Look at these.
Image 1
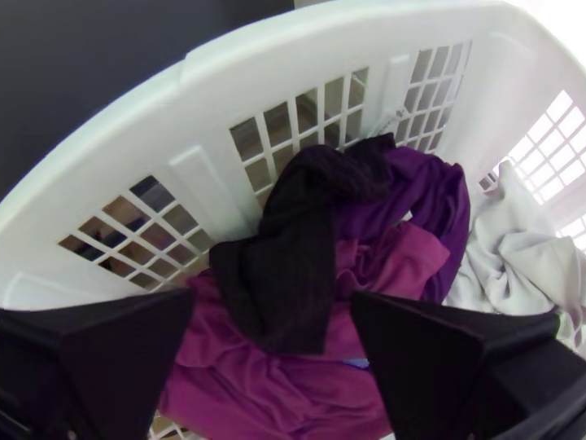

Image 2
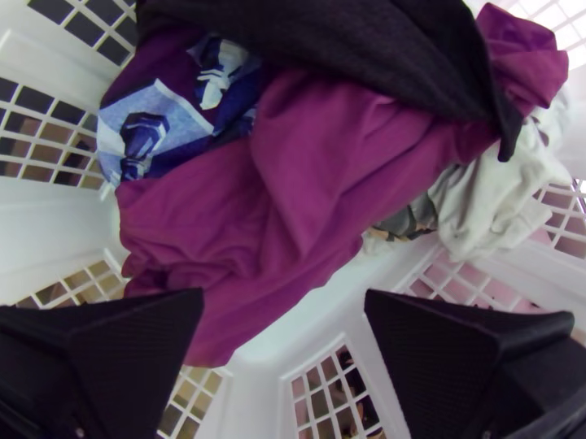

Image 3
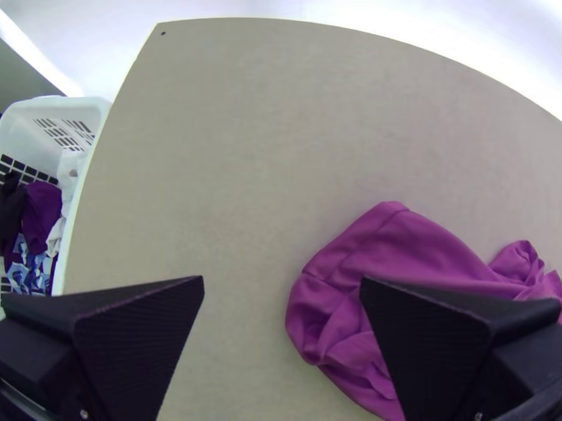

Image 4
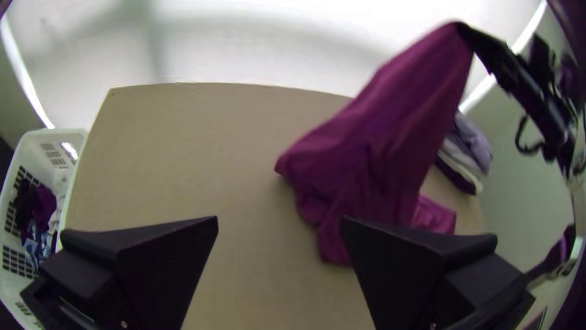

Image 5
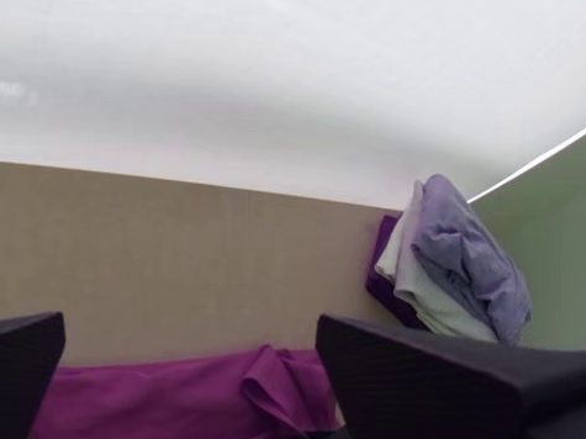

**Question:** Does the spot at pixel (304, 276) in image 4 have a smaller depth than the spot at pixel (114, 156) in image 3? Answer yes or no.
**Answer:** No

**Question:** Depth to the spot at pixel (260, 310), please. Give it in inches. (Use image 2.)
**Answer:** 7.7 inches

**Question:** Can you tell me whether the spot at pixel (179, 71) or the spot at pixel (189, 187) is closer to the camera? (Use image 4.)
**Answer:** The spot at pixel (189, 187)

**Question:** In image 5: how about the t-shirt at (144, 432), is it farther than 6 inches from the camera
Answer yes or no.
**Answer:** Yes

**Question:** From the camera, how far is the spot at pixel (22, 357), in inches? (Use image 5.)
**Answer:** 2.9 inches

